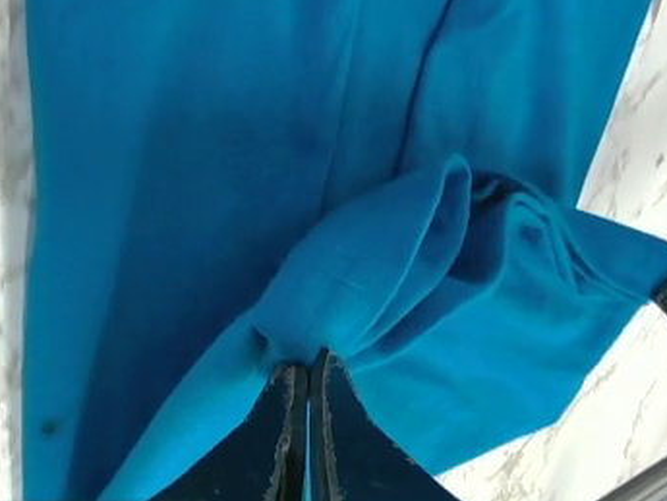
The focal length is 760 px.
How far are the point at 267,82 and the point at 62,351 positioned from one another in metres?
0.09

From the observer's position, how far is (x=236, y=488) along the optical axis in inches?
3.23

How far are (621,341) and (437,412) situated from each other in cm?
22.0

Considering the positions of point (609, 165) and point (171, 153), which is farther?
point (609, 165)

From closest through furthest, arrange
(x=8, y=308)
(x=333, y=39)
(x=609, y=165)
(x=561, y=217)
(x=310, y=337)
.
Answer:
1. (x=310, y=337)
2. (x=8, y=308)
3. (x=333, y=39)
4. (x=561, y=217)
5. (x=609, y=165)

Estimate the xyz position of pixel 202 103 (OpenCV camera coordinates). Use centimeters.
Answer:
(-3.4, -3.7, 19.4)

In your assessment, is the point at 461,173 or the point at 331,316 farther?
the point at 461,173

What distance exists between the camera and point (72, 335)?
20.0 cm

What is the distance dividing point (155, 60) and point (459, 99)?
111 mm

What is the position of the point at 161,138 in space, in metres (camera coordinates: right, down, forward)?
(-0.043, -0.028, 0.190)

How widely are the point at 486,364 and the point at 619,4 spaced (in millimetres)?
145

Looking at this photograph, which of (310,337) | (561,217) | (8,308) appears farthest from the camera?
(561,217)

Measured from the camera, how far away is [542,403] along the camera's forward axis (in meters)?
0.33

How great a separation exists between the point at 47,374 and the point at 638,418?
49.8 centimetres

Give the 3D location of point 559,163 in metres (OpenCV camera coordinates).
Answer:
(0.089, -0.034, 0.303)

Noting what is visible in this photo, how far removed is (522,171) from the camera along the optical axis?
0.954 ft

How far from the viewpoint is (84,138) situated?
0.18 metres

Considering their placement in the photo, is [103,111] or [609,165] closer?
[103,111]

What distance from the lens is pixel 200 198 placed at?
0.677ft

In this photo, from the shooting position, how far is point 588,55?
0.946 ft

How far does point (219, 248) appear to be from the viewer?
21.8 cm

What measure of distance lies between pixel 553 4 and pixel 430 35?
2.13 inches

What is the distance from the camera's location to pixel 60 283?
0.19 meters
